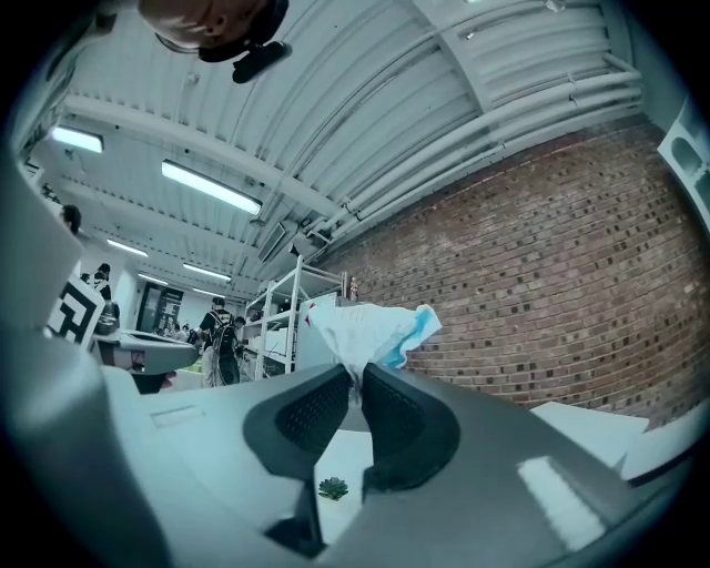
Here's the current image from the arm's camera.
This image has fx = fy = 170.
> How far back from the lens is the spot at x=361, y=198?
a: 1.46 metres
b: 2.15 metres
a: 1.46 metres
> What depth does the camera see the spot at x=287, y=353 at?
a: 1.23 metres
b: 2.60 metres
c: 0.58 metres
a: 1.23 metres
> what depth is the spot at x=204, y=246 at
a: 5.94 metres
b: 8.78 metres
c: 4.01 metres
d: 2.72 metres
d: 2.72 metres
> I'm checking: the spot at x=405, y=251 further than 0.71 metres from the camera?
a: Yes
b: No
a: Yes
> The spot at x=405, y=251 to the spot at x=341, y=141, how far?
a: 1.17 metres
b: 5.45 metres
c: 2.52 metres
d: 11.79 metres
a: 1.17 metres
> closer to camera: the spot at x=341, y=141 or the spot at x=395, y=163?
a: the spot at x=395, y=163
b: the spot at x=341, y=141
b: the spot at x=341, y=141
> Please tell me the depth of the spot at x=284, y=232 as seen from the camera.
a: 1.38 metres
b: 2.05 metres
b: 2.05 metres
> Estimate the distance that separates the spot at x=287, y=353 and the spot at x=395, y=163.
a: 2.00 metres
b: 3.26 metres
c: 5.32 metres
a: 2.00 metres
